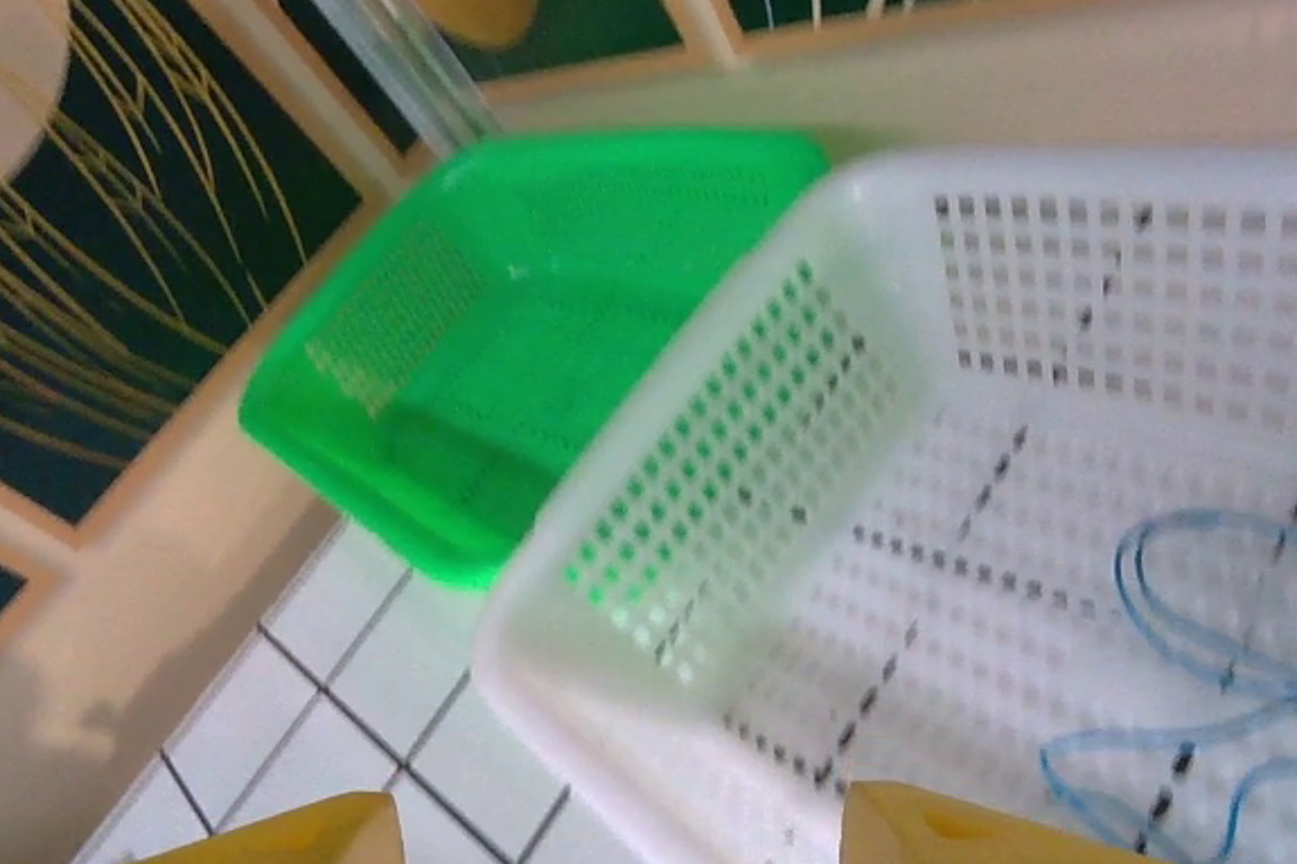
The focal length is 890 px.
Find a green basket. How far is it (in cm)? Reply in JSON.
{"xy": [474, 339], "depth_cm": 65.4}
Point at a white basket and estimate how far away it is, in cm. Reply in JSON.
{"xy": [819, 565], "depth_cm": 37.8}
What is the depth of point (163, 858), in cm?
7.5
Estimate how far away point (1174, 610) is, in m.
0.295
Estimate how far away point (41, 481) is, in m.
0.572
